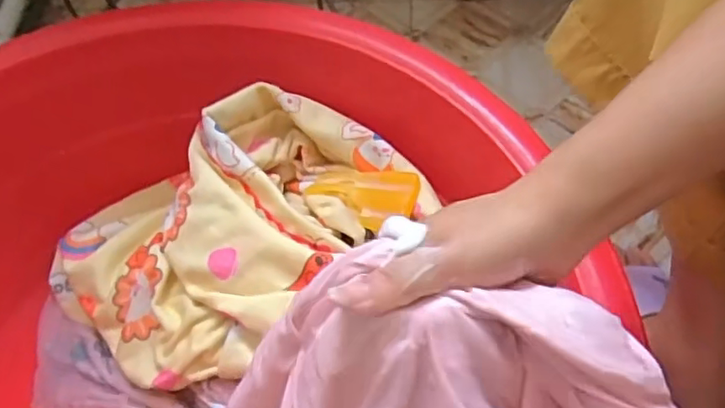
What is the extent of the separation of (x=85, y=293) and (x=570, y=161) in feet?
1.586

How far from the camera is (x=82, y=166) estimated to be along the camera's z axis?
0.630m

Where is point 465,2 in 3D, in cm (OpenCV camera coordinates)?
(14.6, -28.3, 86.9)

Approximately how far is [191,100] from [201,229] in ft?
0.527

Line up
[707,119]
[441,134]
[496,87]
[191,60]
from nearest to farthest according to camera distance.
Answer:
[707,119] → [441,134] → [191,60] → [496,87]

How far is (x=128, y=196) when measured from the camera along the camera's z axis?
2.153 feet

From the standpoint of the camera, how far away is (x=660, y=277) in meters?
0.580

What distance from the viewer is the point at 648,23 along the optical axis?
0.432 m

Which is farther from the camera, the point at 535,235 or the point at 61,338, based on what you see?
the point at 61,338

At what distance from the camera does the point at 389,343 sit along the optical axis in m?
0.292

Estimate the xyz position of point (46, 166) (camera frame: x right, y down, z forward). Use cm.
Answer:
(-31.3, -3.8, 61.6)

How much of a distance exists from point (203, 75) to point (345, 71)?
0.147 m

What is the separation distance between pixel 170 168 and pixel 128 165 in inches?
1.65

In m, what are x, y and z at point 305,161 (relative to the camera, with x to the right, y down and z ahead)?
(-0.055, -0.040, 0.594)

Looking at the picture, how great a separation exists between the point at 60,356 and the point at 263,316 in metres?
0.253

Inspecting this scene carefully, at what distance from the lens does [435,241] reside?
0.292 metres

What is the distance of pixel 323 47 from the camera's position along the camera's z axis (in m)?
0.556

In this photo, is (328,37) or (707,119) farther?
(328,37)

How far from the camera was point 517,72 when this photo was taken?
2.633 feet

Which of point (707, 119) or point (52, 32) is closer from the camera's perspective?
point (707, 119)

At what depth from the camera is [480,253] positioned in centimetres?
28.8

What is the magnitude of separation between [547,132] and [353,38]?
31.1 cm

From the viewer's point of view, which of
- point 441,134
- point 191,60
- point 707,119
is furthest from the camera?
point 191,60
